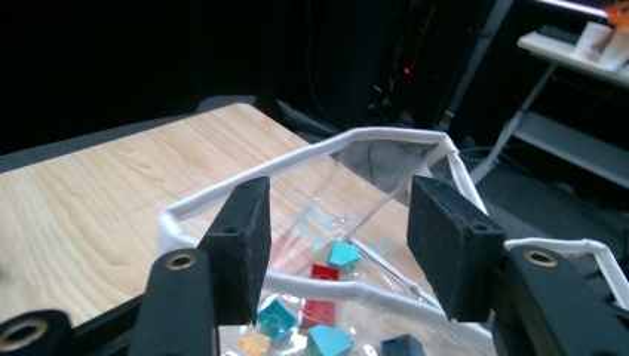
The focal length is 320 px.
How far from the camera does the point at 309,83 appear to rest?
1.670 meters

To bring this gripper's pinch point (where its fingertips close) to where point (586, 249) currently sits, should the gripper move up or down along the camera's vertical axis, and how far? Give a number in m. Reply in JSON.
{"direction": "down", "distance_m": 0.045}

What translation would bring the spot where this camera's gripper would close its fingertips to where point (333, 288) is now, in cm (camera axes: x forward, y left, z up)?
(2.7, 0.1, -4.1)

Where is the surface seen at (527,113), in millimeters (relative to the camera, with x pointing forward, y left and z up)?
(1650, -1099, 333)

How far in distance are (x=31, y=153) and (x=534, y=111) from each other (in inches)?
88.55

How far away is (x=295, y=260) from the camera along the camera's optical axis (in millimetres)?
378

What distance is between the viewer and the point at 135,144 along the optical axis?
1.620 feet

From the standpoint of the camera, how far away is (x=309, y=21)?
1.482m

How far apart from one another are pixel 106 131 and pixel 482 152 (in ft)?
6.470

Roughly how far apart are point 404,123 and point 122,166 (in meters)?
1.851

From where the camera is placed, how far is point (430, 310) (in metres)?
0.131

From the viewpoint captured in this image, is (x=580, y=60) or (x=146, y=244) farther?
(x=580, y=60)

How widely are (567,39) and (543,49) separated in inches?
11.01

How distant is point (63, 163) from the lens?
17.17 inches

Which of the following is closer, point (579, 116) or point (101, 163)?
point (101, 163)

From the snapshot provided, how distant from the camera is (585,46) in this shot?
1.163 metres

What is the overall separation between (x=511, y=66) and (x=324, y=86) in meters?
1.012

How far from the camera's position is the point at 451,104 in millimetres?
2026

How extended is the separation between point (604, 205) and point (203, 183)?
2202mm

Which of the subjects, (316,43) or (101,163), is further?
(316,43)

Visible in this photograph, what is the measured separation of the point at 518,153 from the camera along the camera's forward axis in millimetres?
1914

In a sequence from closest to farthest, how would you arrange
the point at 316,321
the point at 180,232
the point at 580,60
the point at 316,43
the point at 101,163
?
the point at 180,232, the point at 316,321, the point at 101,163, the point at 580,60, the point at 316,43

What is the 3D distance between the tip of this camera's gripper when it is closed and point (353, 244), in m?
0.315

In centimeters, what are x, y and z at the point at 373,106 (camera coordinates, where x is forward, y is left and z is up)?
(188.1, -34.4, 42.0)

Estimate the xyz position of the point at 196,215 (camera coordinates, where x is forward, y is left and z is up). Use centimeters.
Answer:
(15.4, 5.6, -1.8)

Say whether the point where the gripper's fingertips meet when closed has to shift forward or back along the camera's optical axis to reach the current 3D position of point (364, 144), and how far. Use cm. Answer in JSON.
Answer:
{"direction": "forward", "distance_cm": 12.9}

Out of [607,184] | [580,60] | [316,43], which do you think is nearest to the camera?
[580,60]
